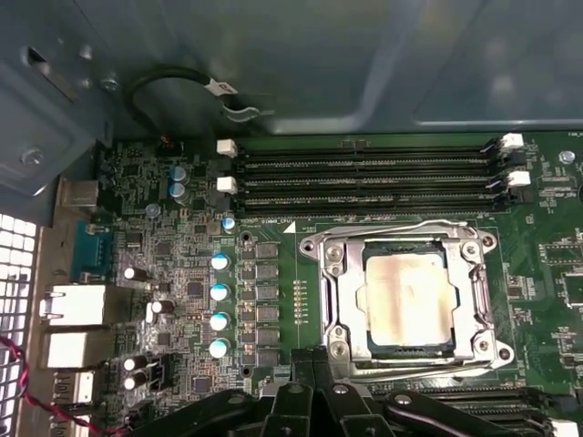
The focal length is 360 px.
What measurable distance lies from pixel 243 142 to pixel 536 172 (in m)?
0.162

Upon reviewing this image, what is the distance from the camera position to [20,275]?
141 mm

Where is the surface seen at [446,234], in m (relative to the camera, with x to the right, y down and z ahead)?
(0.081, 0.006, 0.185)

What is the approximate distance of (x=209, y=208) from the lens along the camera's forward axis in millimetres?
191

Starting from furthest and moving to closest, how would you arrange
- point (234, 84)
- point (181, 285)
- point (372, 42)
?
point (181, 285)
point (234, 84)
point (372, 42)

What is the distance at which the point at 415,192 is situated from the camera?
19.2 cm

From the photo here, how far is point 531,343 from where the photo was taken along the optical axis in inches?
6.98

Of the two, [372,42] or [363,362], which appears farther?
[363,362]

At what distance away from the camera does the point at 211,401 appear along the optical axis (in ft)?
0.347

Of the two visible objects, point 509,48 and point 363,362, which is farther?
point 363,362

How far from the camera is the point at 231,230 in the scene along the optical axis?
0.185 metres

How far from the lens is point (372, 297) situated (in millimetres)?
175

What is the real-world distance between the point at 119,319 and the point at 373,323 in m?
0.121

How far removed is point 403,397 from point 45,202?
0.160 meters

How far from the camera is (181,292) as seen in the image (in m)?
0.182

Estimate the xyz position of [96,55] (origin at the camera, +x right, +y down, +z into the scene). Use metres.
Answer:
(-0.072, -0.062, 0.132)

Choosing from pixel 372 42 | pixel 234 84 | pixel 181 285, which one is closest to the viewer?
pixel 372 42

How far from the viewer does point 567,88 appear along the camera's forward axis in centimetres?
16.8

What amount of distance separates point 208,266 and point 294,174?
0.066m

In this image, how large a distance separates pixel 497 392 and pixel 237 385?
0.125 metres

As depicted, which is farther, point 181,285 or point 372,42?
point 181,285

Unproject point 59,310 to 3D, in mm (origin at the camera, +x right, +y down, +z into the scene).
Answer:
(-97, 37, 151)

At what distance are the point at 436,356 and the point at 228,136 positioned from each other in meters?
0.155
